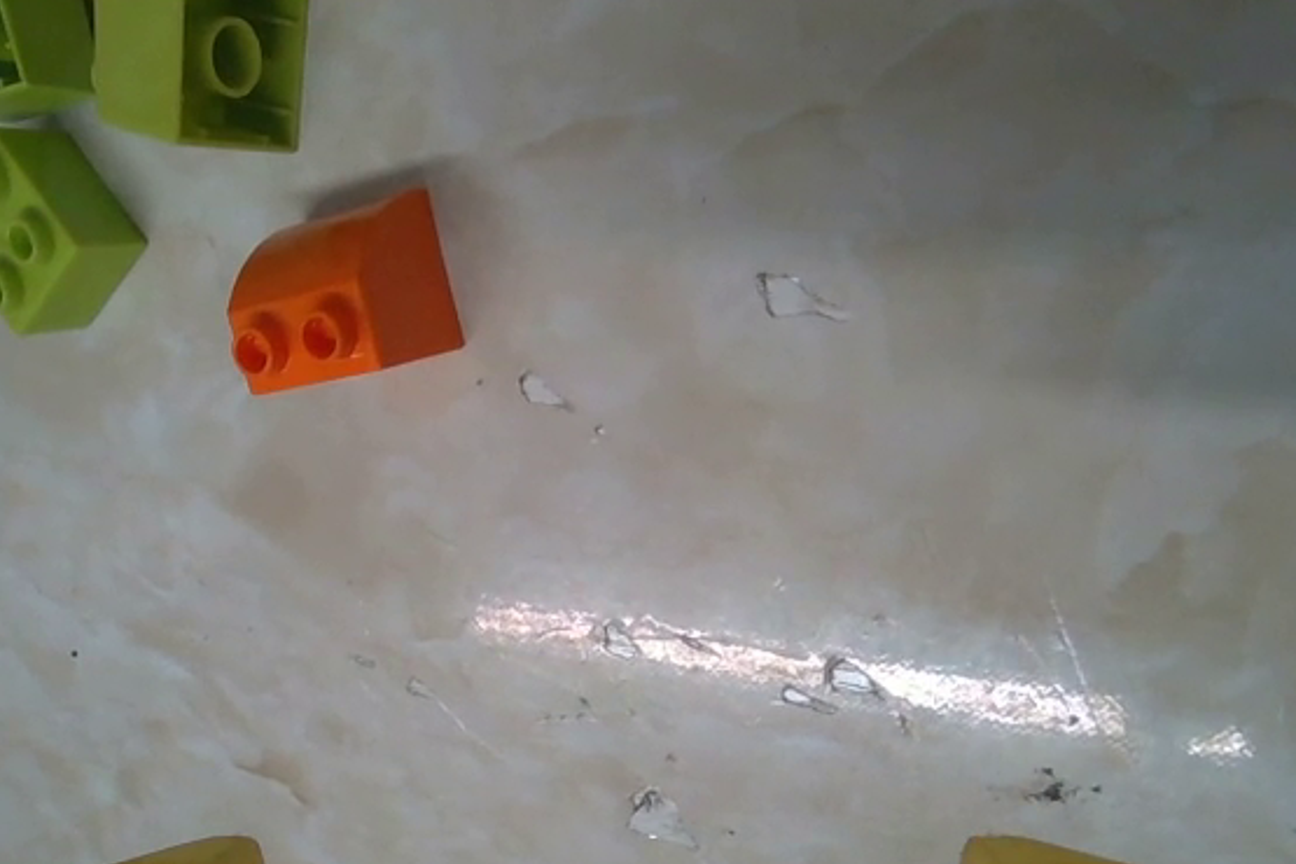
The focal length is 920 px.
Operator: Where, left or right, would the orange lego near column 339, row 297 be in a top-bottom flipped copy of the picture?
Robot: Left.
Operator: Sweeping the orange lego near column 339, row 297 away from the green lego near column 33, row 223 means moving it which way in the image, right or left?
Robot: Right.
